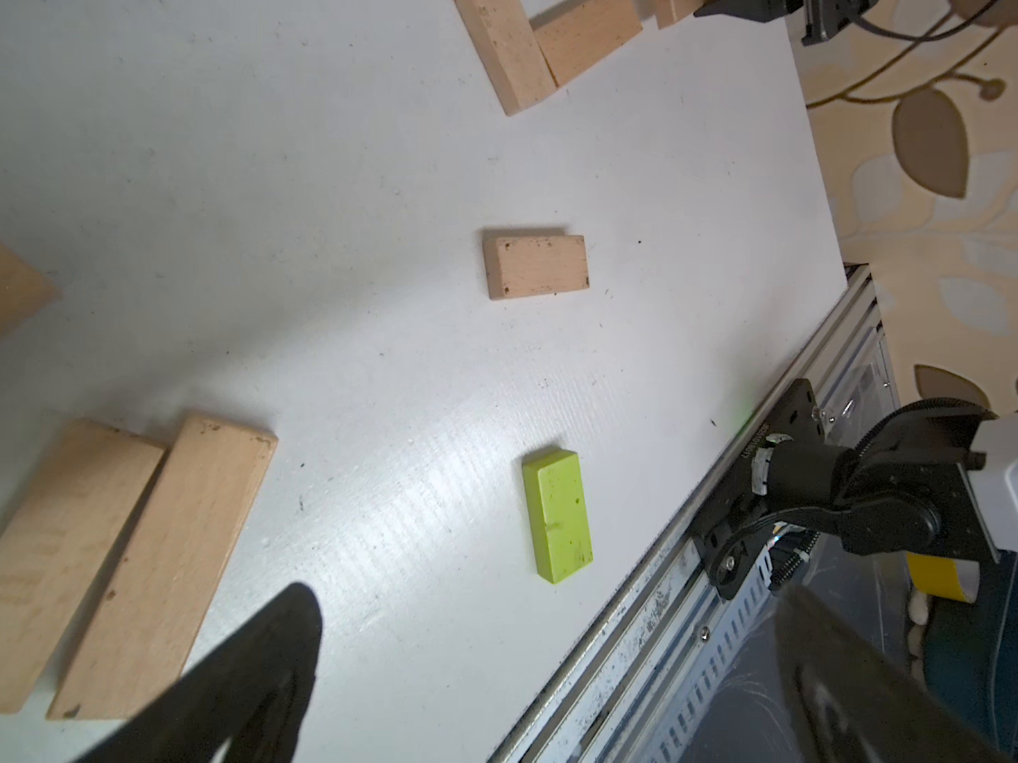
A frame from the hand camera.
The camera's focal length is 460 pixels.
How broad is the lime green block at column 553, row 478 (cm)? ~3.1 cm
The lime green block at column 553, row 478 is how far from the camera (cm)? ~24.5 cm
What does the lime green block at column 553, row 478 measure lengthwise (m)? ~0.063 m
